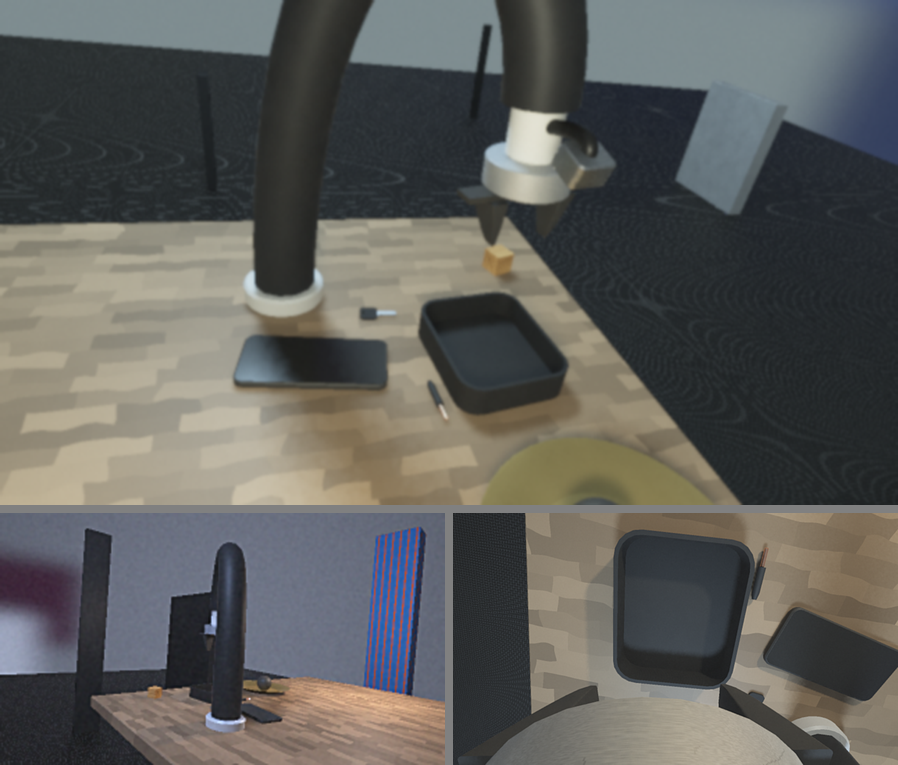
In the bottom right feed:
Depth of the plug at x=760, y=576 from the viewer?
22.4 cm.

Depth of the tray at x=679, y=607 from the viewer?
24.1 cm.

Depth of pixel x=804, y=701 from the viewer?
28.4 cm.

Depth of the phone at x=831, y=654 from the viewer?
25.2 cm.

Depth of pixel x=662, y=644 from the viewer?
25.6 cm.

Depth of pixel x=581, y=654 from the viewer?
26.5 cm.

